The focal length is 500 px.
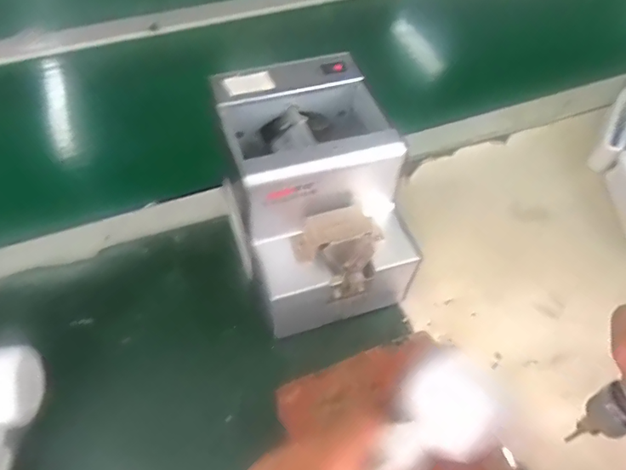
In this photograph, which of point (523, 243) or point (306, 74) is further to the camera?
point (523, 243)

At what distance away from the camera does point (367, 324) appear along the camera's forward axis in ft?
1.39

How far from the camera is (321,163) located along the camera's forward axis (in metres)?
0.35

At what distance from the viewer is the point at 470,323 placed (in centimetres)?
44.1

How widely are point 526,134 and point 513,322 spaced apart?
23.6cm

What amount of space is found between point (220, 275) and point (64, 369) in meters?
0.14

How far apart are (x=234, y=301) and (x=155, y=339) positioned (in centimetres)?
7.2

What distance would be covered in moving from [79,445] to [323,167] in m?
0.28

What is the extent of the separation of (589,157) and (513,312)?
0.23m

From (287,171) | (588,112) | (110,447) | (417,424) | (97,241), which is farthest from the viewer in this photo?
(588,112)

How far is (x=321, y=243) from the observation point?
0.37m

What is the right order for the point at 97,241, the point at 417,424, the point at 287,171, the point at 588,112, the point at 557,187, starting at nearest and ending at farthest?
the point at 417,424 < the point at 287,171 < the point at 97,241 < the point at 557,187 < the point at 588,112

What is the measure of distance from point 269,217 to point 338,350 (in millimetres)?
131

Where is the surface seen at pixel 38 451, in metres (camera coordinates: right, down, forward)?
(-0.204, 0.161, 0.370)

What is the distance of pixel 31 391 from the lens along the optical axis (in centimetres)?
36.4

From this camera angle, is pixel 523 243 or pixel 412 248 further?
pixel 523 243

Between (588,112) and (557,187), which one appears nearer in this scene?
(557,187)

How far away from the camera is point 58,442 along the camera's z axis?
376 millimetres

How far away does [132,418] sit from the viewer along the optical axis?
0.39 meters

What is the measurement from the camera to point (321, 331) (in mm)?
422

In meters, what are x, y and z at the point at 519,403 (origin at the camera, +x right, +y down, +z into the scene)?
(0.167, 0.136, 0.401)

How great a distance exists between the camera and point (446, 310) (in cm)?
44.6

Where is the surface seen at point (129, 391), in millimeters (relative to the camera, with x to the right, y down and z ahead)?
(-147, 125, 399)
